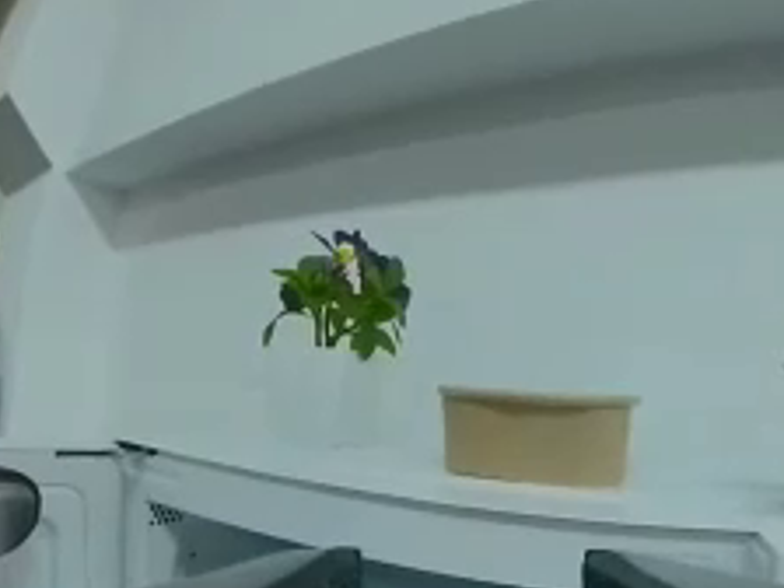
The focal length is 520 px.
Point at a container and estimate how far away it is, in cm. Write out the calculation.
Position in the image: (516, 439)
Edge pixels: (447, 433), (628, 443)
Span in the image = √((628 - 447)² + (443 - 433)²) = 181 px
True span ≈ 9.6 cm
Depth = focal length × true span / span in the image = 520 × 9.6 / 181 = 27.6 cm
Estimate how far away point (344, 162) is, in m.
0.857
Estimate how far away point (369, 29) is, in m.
0.658
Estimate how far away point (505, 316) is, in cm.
67.9
